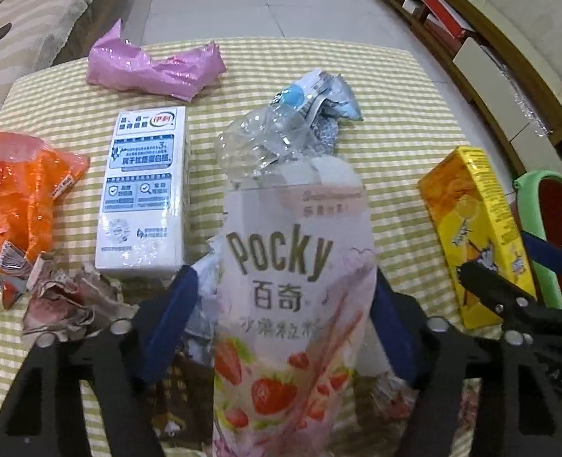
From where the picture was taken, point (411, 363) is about 6.9 centimeters away.
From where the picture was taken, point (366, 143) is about 22.9 centimeters away.
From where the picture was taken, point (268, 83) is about 23.6 centimeters away.
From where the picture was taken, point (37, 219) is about 12.8 centimeters away.
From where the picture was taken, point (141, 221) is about 13.9 centimeters away.
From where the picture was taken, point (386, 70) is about 27.8 centimeters away.
